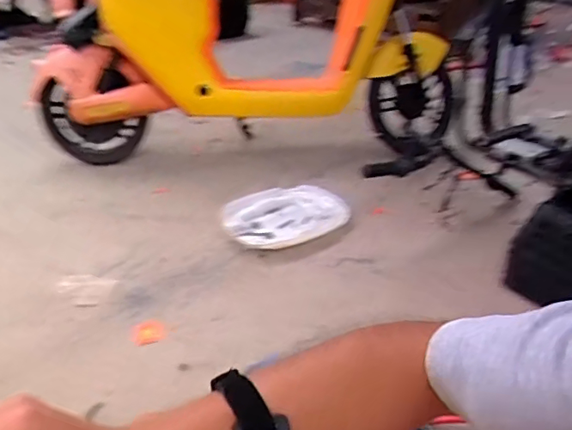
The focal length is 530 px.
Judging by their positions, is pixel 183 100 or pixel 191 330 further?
pixel 183 100

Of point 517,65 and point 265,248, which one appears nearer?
point 265,248

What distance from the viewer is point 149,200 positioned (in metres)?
1.61

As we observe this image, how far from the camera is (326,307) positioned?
1.25 meters

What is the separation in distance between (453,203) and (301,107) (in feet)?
1.90

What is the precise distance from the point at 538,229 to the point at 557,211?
59 millimetres

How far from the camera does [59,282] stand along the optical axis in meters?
1.29

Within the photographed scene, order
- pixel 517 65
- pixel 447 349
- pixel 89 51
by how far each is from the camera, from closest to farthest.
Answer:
pixel 447 349 < pixel 89 51 < pixel 517 65

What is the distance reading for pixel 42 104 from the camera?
178.2 cm

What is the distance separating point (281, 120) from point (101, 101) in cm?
59.7

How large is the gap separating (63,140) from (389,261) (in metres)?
1.20

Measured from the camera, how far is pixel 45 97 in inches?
69.19

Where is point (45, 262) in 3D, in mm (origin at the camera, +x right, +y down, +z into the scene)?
(-630, 125, 1392)

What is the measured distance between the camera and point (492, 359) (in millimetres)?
320

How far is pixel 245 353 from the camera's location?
1114 mm

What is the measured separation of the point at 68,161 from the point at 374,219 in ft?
3.60

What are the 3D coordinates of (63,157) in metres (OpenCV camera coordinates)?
(-0.790, -0.203, 1.887)

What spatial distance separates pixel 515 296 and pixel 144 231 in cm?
96.4

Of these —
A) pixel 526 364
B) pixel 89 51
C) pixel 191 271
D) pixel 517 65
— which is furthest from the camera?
pixel 517 65

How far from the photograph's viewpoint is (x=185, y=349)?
110.4cm

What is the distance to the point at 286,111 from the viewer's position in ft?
5.87

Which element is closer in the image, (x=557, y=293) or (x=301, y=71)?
(x=557, y=293)

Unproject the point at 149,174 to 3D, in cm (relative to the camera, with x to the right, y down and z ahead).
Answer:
(-47.1, -14.0, 183.0)
